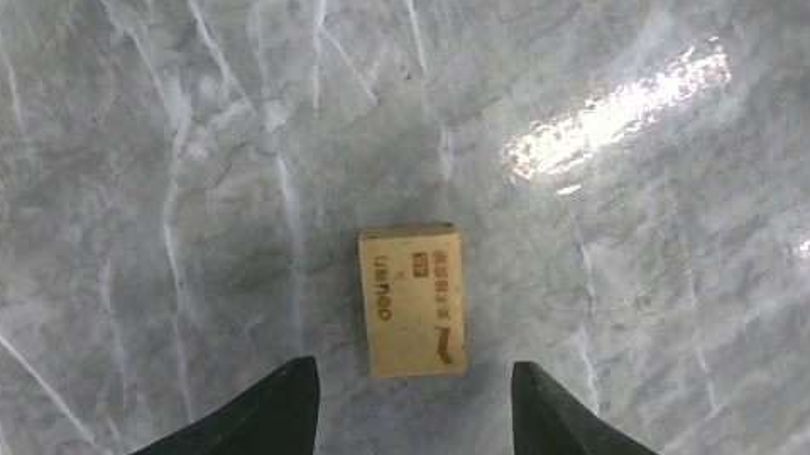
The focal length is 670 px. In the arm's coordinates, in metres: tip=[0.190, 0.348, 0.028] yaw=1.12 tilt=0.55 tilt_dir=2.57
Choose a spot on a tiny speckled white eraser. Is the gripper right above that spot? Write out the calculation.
Tiny speckled white eraser: at (411, 263)
Spot straight below the gripper: (409, 370)
Offset right in the picture: about 0.001 m
Offset up in the picture: about 0.026 m
Picture right, in the arm's axes = (cos(yaw), sin(yaw)) = (cos(1.12), sin(1.12)) = (0.436, 0.900)
Picture up, in the arm's axes = (-sin(yaw), cos(yaw)) = (-0.900, 0.436)
Move = offset right * picture right + offset up * picture up = 0.001 * (0.436, 0.900) + 0.026 * (-0.900, 0.436) = (-0.023, 0.012) m
Target = tip + move = (0.190, 0.348) + (-0.023, 0.012) = (0.167, 0.360) m
Distance to move = sqrt((-0.023)^2 + 0.012^2) = 0.026 m
Lined up (within 0.02 m)? 0.026 >= 0.02, so no
